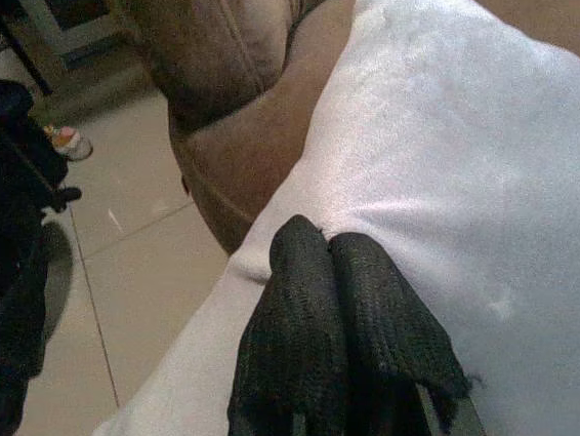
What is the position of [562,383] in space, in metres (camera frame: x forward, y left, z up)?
(0.093, -0.061, -0.037)

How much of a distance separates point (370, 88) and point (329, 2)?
45.5 cm

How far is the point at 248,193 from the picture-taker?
0.357m

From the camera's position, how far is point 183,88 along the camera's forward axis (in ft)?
1.222

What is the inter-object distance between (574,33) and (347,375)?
40.8cm

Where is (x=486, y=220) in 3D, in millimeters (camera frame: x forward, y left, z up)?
(107, -51, -1)

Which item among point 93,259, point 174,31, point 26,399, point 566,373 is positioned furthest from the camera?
point 93,259

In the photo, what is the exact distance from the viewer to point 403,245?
9.8 centimetres

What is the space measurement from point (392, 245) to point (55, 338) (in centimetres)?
80.7

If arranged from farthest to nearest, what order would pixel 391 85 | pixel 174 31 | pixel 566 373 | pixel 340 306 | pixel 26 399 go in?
pixel 26 399 > pixel 174 31 > pixel 391 85 > pixel 566 373 > pixel 340 306

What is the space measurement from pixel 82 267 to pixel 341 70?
81.4 cm

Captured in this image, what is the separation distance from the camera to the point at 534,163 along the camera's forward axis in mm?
121

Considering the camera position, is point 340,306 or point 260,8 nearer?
point 340,306

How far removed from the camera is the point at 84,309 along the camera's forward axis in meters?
0.770

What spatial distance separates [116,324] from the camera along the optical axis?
739mm

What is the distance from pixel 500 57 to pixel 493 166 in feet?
0.170

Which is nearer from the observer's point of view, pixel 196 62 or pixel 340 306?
pixel 340 306

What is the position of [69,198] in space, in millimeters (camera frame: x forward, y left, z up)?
(951, 503, 44)

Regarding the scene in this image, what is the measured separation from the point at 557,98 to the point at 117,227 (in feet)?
2.862

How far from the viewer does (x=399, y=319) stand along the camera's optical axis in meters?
0.064

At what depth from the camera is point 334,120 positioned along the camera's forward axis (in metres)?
0.132

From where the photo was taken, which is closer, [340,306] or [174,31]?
[340,306]

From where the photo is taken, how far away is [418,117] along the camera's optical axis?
0.131 metres
